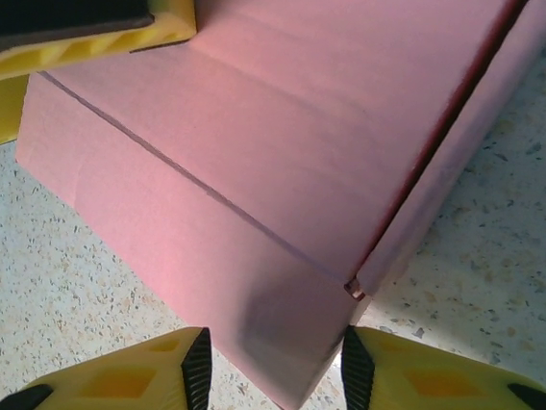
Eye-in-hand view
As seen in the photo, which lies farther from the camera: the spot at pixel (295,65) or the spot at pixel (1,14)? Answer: The spot at pixel (295,65)
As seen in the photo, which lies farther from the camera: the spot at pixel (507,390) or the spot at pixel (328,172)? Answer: The spot at pixel (328,172)
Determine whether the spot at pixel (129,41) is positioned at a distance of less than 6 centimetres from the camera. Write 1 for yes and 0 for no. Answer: 0
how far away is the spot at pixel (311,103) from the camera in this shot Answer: 8.4 centimetres
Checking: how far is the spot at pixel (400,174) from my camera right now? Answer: 7.6 centimetres
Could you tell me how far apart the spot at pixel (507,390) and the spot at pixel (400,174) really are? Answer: 4.1 centimetres
